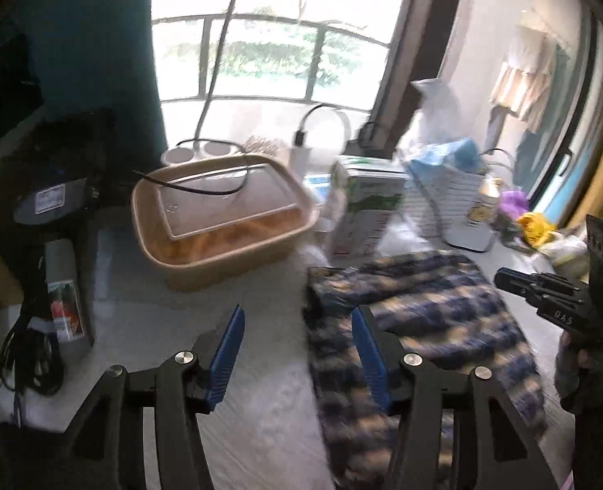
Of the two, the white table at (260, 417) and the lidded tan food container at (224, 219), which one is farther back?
Of the white table at (260, 417) and the lidded tan food container at (224, 219), the more distant from the viewpoint is the lidded tan food container.
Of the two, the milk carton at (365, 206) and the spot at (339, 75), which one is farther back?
Of the milk carton at (365, 206) and the spot at (339, 75), the more distant from the viewpoint is the spot at (339, 75).
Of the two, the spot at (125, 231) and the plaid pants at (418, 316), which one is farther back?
Of the spot at (125, 231) and the plaid pants at (418, 316), the more distant from the viewpoint is the spot at (125, 231).
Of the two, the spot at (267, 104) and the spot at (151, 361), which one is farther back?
Of the spot at (267, 104) and the spot at (151, 361), the more distant from the viewpoint is the spot at (267, 104).
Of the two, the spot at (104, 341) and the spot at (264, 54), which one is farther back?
Of the spot at (104, 341) and the spot at (264, 54), the more distant from the viewpoint is the spot at (264, 54).
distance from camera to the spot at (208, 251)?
From the lens, the spot at (208, 251) is about 0.182 metres away.
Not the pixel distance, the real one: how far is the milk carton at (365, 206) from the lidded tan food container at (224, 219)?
Between the milk carton at (365, 206) and the lidded tan food container at (224, 219), the distance is 0.134 metres.
